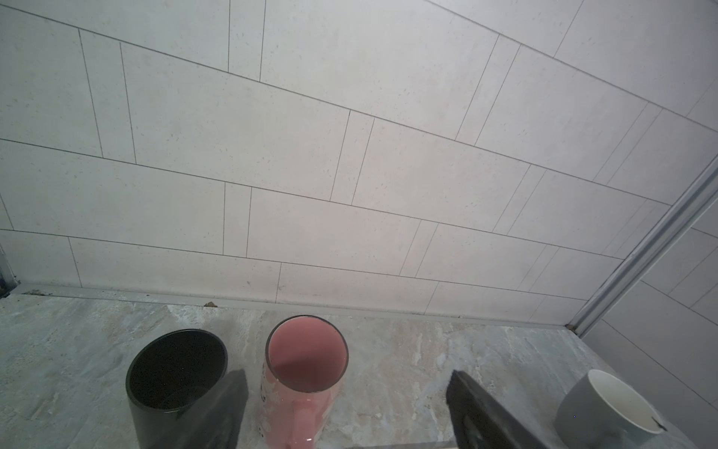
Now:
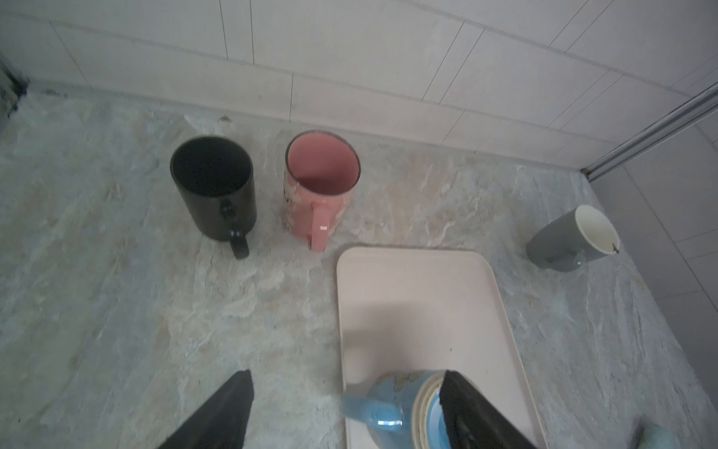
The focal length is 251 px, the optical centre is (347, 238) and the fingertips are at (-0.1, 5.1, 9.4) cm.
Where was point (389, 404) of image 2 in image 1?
out of view
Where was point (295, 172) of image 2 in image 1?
[275, 363]
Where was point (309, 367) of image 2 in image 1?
out of view
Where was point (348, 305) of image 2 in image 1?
out of view
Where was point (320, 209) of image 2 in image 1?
[303, 411]
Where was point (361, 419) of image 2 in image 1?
out of view
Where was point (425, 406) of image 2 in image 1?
out of view
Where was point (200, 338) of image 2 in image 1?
out of view
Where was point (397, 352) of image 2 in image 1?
out of view
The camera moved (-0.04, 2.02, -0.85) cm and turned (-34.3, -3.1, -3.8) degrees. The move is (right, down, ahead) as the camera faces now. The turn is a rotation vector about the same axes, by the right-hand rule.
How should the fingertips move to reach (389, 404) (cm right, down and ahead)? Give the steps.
In image 1: out of view, so can't triangulate
Depth by eye ≈ 21.9 cm
Right of the camera ≈ 3.7 cm
Down from the camera ≈ 13.6 cm
Offset = (right, down, depth) - fingertips = (3.7, 13.6, 21.9) - (-0.1, 5.1, 9.4) = (3.8, 8.5, 12.5) cm
Between the fingers? no
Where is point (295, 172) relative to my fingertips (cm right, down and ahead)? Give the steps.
In image 1: (275, 363)
Lens distortion: small, but non-square pixels can throw off triangulation
Depth by eye ≈ 31.1 cm
Right of the camera ≈ -6.4 cm
Down from the camera ≈ -7.6 cm
Offset = (right, down, depth) - fingertips = (-6.4, -7.6, 31.1) - (-0.1, 5.1, 9.4) = (-6.3, -12.7, 21.7) cm
Between the fingers? no
